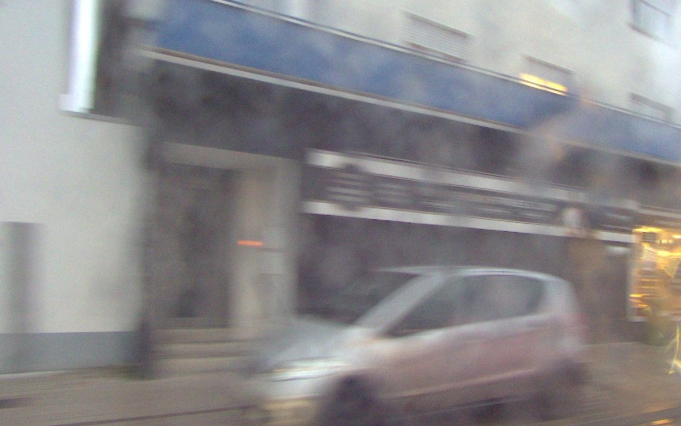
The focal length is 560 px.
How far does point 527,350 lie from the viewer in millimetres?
5642

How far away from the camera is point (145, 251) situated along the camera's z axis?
746 centimetres

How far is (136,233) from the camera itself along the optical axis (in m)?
8.18

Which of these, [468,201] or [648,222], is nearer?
[468,201]

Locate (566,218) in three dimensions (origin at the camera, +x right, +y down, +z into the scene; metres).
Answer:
(4.50, 0.10, 10.85)

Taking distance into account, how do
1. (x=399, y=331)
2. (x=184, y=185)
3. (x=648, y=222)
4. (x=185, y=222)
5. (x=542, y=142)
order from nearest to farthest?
(x=399, y=331) → (x=184, y=185) → (x=542, y=142) → (x=648, y=222) → (x=185, y=222)

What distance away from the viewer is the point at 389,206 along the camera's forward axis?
29.4 ft

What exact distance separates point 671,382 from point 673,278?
632cm

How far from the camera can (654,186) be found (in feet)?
40.5

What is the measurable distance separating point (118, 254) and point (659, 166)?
440 inches

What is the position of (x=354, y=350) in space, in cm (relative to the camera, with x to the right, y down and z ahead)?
(12, 116, 479)

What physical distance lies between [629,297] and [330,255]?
7350mm

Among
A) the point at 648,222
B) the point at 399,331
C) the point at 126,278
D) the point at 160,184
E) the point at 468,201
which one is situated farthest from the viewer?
the point at 648,222

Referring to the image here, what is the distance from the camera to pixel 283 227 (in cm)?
843

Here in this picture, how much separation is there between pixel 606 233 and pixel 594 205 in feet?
2.06

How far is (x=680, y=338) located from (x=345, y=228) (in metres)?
9.12

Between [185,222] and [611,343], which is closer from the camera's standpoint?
[611,343]

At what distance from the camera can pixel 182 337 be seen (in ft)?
27.6

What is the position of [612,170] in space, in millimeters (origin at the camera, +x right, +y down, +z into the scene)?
(5850, -871, 11775)

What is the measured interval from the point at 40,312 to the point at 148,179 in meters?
2.33

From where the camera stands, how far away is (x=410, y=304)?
5109 mm

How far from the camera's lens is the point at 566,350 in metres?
5.85

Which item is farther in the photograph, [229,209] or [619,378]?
[229,209]
